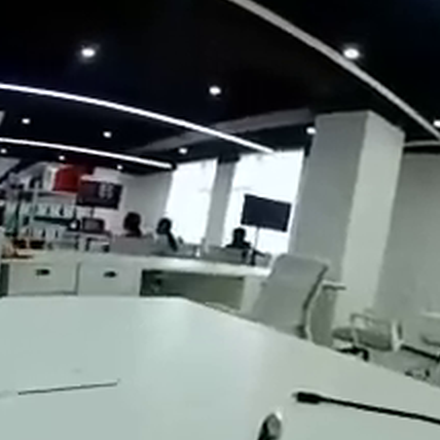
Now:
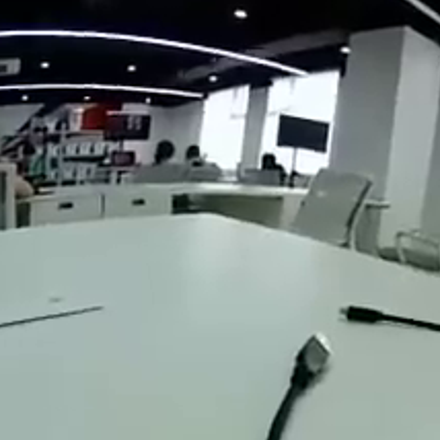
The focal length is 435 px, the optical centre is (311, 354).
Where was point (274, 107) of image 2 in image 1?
[239, 184]
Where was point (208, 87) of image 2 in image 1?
[178, 158]
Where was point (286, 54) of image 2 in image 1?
[254, 131]
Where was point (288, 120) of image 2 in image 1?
[253, 199]
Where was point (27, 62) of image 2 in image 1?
[10, 116]
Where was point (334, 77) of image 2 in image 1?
[298, 156]
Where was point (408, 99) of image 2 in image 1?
[367, 182]
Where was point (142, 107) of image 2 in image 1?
[114, 174]
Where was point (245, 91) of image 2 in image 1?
[213, 165]
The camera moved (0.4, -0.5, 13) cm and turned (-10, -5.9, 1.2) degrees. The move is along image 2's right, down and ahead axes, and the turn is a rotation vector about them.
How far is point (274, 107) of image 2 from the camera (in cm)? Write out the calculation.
Match in image 1: (239, 184)
Lens distortion: too large to triangulate
Estimated depth ≈ 525.9 cm
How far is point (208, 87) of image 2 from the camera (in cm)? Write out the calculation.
Match in image 1: (178, 158)
Lens distortion: too large to triangulate
Estimated depth ≈ 527.3 cm
